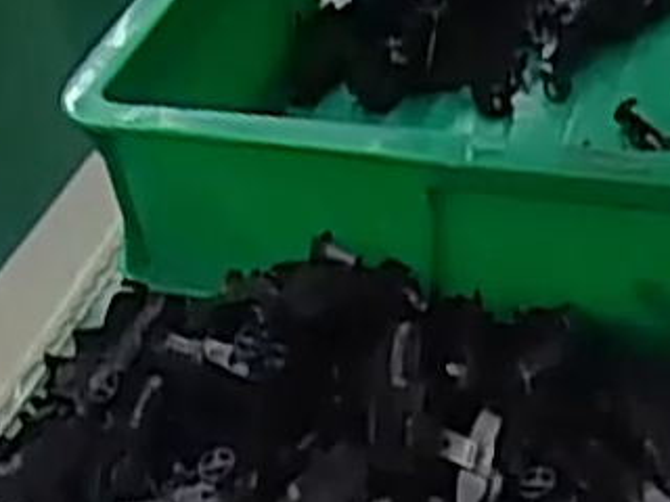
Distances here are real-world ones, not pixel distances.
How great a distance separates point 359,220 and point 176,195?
61mm

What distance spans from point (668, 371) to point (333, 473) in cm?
11.1

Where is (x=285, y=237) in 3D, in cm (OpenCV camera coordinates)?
(-1.6, -0.4, 47.1)

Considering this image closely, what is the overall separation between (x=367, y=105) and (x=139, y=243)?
12.8cm

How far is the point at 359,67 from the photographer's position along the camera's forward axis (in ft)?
1.910

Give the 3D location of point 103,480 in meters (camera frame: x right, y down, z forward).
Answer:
(-0.067, 0.066, 0.416)

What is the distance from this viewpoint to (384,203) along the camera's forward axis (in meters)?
0.440

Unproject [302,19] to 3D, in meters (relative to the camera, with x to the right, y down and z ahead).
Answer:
(-0.013, -0.095, 0.588)

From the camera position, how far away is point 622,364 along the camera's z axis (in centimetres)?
42.6

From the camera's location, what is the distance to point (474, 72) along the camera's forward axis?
571 millimetres

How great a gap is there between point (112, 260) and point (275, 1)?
0.127 metres

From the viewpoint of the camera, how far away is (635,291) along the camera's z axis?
1.432 ft

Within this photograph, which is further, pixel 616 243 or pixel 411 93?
pixel 411 93

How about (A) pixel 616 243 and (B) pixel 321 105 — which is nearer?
(A) pixel 616 243

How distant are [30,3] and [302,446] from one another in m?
0.779

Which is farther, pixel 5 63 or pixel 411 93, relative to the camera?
pixel 5 63

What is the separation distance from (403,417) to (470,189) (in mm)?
67

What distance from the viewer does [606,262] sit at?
0.428m

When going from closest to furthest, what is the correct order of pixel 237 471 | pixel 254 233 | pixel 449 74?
1. pixel 237 471
2. pixel 254 233
3. pixel 449 74

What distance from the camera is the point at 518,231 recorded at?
0.421 metres

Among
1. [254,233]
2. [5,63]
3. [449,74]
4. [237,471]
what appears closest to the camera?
[237,471]

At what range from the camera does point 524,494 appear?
15.11 inches

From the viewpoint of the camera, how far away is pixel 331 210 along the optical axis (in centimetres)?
45.2
